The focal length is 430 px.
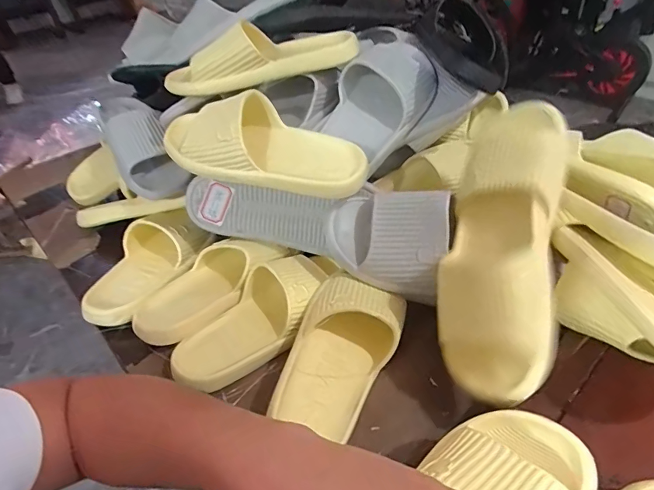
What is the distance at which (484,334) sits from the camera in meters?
0.387

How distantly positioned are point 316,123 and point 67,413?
443mm

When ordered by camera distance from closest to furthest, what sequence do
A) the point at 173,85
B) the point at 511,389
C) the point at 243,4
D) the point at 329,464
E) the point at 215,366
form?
1. the point at 329,464
2. the point at 511,389
3. the point at 215,366
4. the point at 173,85
5. the point at 243,4

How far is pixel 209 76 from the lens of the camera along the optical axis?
1.798ft

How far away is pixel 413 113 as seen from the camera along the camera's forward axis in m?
0.566

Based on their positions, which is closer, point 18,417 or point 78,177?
point 18,417

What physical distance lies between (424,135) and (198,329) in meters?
0.411

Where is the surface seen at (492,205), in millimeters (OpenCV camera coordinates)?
(170, -41, 439)

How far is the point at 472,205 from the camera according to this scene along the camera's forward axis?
1.491 ft

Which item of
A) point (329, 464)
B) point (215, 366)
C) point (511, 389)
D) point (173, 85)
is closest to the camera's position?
point (329, 464)

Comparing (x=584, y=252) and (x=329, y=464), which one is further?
(x=584, y=252)

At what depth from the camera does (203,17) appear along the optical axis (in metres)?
0.646

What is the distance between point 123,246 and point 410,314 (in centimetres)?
42.5

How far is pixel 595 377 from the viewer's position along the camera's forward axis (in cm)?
39.4

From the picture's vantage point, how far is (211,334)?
1.646 ft

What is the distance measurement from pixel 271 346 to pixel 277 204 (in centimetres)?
18.6

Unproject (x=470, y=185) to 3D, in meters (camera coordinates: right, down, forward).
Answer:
(0.154, -0.064, 0.459)

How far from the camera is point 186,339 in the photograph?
0.495m

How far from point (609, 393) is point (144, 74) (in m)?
0.734

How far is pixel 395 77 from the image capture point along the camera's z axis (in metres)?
0.543

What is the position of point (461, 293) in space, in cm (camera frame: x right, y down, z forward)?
(12.7, 4.6, 40.3)

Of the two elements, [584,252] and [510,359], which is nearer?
[510,359]

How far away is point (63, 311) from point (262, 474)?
165.8 cm
